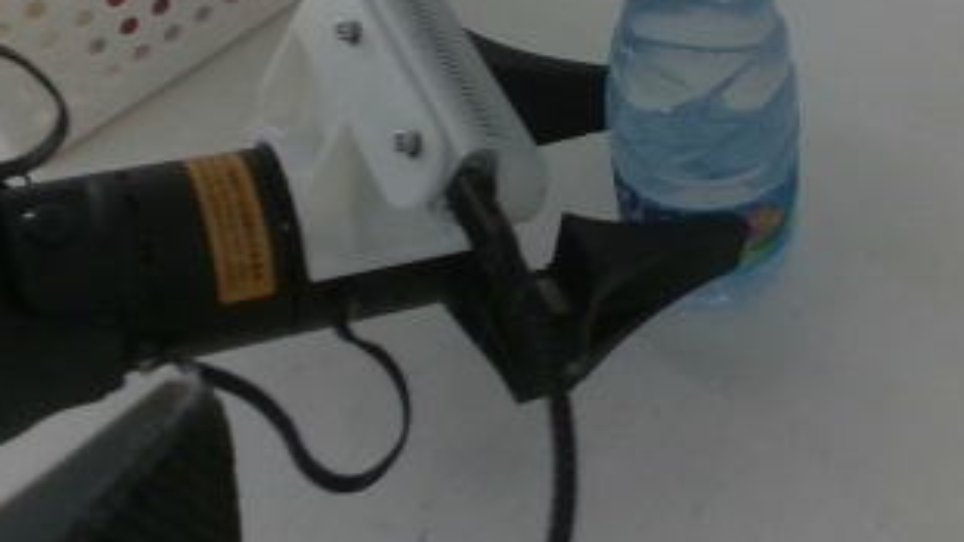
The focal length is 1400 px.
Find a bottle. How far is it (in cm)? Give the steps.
Location: (698, 66)
Edges: (609, 89), (795, 89)
Apparent size = 795 - 609 = 186 px
True size ≈ 5.9 cm
Depth = focal length * true size / apparent size = 1400 * 5.9 / 186 = 44.4 cm
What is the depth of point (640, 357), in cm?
49.6
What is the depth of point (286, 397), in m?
0.494
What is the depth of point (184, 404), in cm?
10.9
